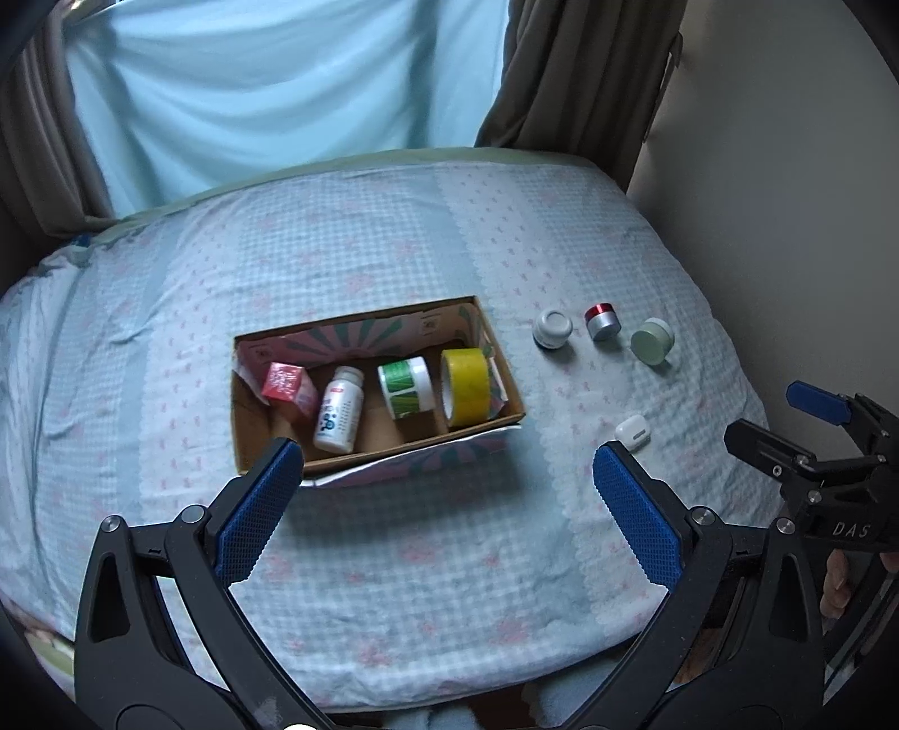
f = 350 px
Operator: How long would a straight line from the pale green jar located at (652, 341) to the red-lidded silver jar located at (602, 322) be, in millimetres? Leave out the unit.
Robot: 93
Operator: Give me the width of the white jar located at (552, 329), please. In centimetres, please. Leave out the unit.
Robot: 5.7
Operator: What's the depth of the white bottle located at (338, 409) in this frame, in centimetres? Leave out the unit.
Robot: 39.1
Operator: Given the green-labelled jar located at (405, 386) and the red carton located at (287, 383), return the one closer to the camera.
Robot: red carton
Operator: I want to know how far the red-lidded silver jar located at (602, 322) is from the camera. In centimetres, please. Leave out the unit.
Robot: 50.4
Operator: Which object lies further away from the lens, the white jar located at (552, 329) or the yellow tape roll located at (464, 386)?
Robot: white jar
